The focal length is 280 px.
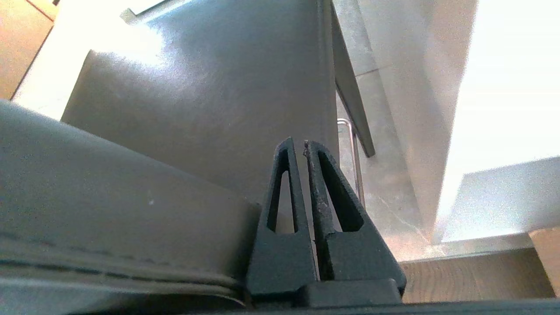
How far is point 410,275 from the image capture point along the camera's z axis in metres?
0.581

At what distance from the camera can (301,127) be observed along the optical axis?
0.204m

